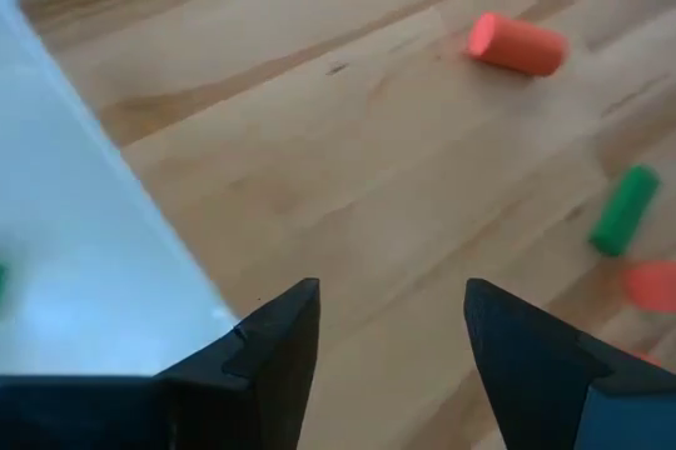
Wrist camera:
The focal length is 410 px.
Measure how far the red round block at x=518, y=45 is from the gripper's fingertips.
24.0 cm
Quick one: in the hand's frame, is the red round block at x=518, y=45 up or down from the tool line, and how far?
up 7.9 cm
